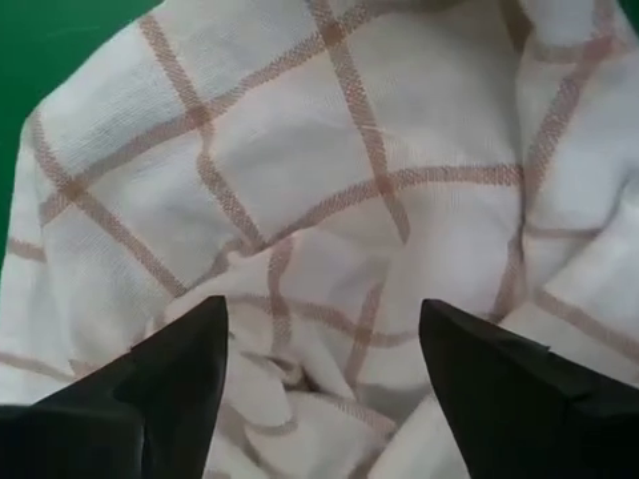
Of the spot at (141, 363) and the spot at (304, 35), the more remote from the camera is the spot at (304, 35).
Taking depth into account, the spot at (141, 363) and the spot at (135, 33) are 13.0 centimetres apart.
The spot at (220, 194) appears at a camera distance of 16.0 centimetres.
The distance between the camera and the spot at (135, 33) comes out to 14.9 centimetres.
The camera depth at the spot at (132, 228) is 16.5 centimetres.
